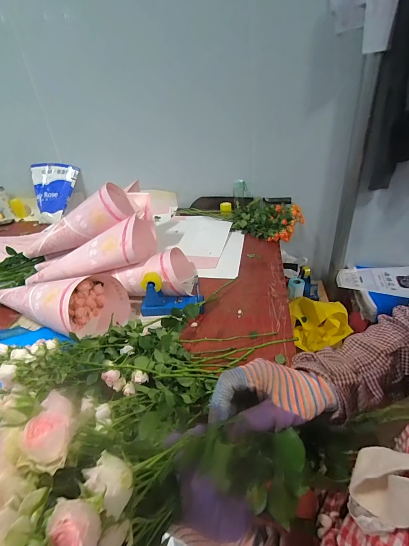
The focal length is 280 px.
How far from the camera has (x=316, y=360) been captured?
327 mm

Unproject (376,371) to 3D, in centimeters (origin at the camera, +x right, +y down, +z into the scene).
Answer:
(19.5, 11.1, 32.2)

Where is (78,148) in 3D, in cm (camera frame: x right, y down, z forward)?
(-73.5, -73.0, 166.6)

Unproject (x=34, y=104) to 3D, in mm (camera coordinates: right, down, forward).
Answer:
(-902, -896, 1515)

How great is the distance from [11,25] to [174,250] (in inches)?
54.85

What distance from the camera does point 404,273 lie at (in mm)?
1792

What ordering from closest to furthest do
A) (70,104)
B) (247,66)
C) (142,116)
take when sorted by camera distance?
(247,66), (142,116), (70,104)

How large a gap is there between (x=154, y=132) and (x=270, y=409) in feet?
4.565

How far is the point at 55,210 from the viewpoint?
175.5cm

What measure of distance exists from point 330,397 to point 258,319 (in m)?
0.576

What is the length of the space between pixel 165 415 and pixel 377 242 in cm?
171.8

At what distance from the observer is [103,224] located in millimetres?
1099

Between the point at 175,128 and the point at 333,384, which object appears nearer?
the point at 333,384

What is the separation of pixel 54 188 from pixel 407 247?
2.173 meters

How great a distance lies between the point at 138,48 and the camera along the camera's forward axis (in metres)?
0.980

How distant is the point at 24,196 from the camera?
2.055 m

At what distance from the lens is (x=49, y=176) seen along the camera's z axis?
1.720 meters

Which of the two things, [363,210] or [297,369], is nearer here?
[297,369]

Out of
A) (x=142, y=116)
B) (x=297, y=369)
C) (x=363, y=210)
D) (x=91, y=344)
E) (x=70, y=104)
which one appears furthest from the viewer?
(x=363, y=210)

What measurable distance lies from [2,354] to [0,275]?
62.5cm

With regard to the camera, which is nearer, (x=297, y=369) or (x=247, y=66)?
(x=297, y=369)

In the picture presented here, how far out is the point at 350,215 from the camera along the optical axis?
71.29 inches

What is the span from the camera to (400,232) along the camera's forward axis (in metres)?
1.705
